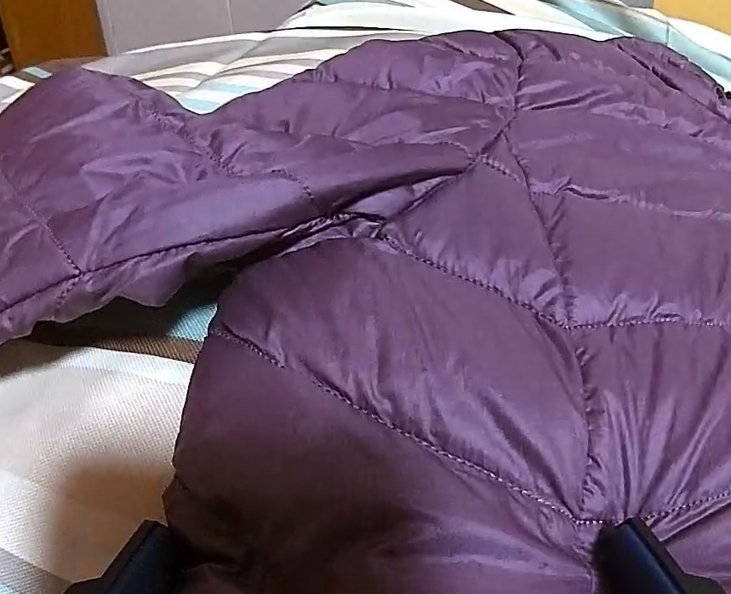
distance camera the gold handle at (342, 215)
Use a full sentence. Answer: I can't see the gold handle here.
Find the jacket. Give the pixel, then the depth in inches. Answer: (566, 324), 4.7 inches
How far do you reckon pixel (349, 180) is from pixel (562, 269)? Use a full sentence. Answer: Between pixel (349, 180) and pixel (562, 269), the distance is 2.5 inches.
